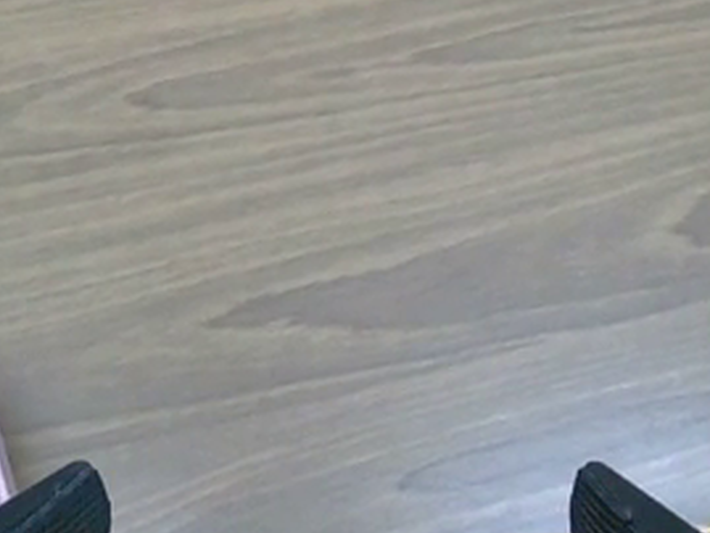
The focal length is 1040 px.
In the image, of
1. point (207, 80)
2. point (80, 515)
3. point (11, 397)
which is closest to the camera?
point (80, 515)

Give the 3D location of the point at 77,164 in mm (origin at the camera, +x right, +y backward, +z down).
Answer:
(-102, -386, -37)

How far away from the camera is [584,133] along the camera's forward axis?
42.8cm

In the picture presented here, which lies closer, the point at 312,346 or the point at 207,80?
the point at 312,346

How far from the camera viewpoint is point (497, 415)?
0.375 metres

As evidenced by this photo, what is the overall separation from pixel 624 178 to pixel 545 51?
6.4 cm

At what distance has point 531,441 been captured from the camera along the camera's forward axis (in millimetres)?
373

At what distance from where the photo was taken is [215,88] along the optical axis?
1.337 feet

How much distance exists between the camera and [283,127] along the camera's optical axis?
1.332 feet

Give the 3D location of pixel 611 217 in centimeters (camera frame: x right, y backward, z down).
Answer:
(10.3, -41.5, -1.9)

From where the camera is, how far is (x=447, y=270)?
1.293 feet

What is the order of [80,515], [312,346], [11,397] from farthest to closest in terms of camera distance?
1. [312,346]
2. [11,397]
3. [80,515]

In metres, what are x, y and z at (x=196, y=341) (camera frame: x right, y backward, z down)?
(-0.056, -0.367, 0.027)

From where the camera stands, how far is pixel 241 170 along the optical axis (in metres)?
0.396

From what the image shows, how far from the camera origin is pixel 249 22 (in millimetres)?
421

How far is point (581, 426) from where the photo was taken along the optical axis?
37.9 centimetres

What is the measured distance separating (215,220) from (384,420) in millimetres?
97

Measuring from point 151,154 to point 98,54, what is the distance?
4.7 cm

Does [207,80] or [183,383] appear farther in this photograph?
[207,80]

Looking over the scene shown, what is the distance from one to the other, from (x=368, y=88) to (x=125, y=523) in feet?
0.634

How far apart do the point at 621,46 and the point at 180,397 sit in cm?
24.1

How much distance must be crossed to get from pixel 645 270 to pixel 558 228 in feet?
0.126

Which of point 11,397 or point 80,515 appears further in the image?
point 11,397
